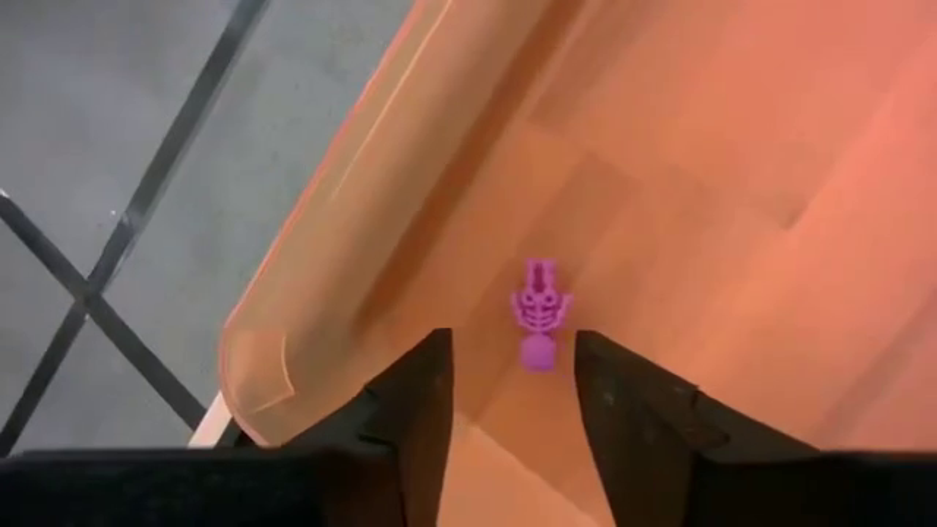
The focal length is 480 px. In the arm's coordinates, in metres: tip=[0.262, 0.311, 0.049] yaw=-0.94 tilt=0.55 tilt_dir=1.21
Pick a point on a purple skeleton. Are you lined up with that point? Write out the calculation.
Purple skeleton: pixel (538, 305)
Going straight down, the gripper lands at: (547, 342)
Error right in the image ≈ -0.003 m
Error up in the image ≈ 0.012 m
Image right, in the arm's axes = (cos(yaw), sin(yaw)) = (cos(-0.94), sin(-0.94)) = (0.590, -0.808)
Image up, in the arm's axes = (-sin(yaw), cos(yaw)) = (0.808, 0.590)
Move = error right × image right + error up × image up = -0.003 × (0.590, -0.808) + 0.012 × (0.808, 0.590) = (0.008, 0.010) m
New position = tip + move = (0.262, 0.311) + (0.008, 0.010) = (0.270, 0.321) m
Distance to move = √(0.008² + 0.010²) = 0.013 m
Lined up (within 0.02 m)? 0.013 < 0.02, so yes
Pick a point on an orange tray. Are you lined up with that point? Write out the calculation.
Orange tray: pixel (668, 144)
Going straight down, the gripper lands at: (547, 342)
Error right in the image ≈ 0.038 m
Error up in the image ≈ 0.062 m
Image right, in the arm's axes = (cos(yaw), sin(yaw)) = (cos(-0.94), sin(-0.94)) = (0.590, -0.808)
Image up, in the arm's axes = (-sin(yaw), cos(yaw)) = (0.808, 0.590)
Move = error right × image right + error up × image up = 0.038 × (0.590, -0.808) + 0.062 × (0.808, 0.590) = (0.073, 0.006) m
New position = tip + move = (0.262, 0.311) + (0.073, 0.006) = (0.335, 0.317) m
Distance to move = √(0.073² + 0.006²) = 0.073 m
Lined up (within 0.02 m)? 0.073 ≥ 0.02, so no
